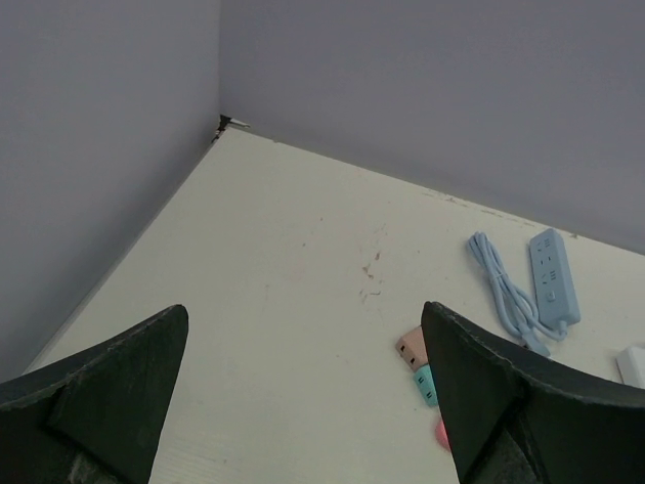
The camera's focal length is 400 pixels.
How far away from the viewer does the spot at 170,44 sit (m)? Seen from the camera, the spot at 170,44 lies at a depth of 0.531 metres.
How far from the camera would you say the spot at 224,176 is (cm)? Along the camera's viewing axis, the spot at 224,176 is 62.9 centimetres out.
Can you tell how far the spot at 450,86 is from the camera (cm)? The spot at 450,86 appears at a camera distance of 62.7 centimetres.
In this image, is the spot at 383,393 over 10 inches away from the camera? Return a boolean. True
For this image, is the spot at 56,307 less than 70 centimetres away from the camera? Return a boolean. True
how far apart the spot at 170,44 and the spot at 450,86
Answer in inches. The Euclidean distance from the spot at 170,44 to the spot at 450,86 measures 16.4 inches.
